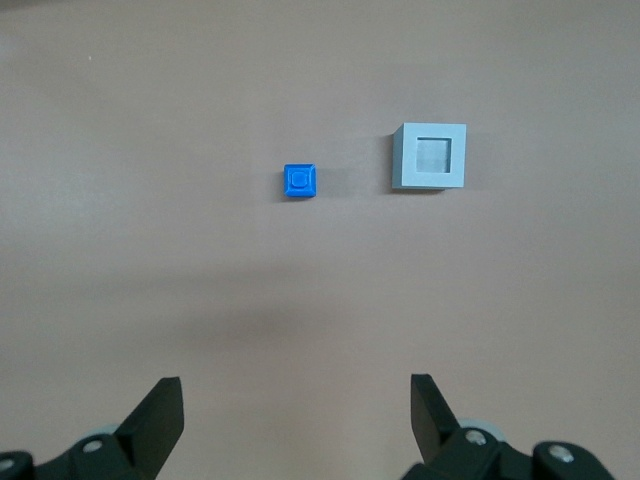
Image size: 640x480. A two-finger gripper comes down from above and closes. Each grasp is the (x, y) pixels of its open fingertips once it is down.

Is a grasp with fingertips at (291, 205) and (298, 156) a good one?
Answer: Yes

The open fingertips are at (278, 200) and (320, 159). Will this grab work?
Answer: Yes

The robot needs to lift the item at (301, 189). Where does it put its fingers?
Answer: [[278, 181], [321, 181]]

